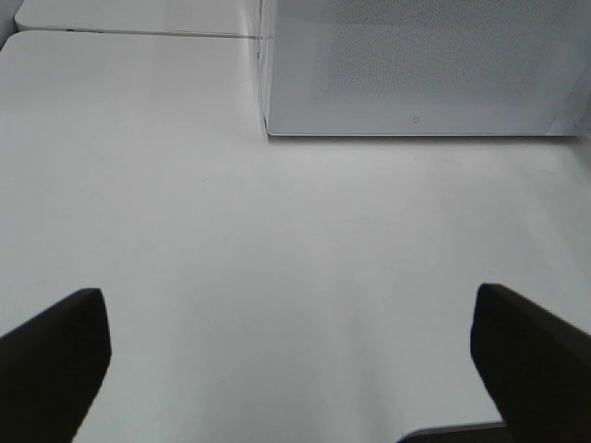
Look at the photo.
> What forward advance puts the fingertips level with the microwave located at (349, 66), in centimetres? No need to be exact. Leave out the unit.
38
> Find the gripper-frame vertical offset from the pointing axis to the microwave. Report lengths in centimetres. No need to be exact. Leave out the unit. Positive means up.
4
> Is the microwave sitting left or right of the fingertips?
right
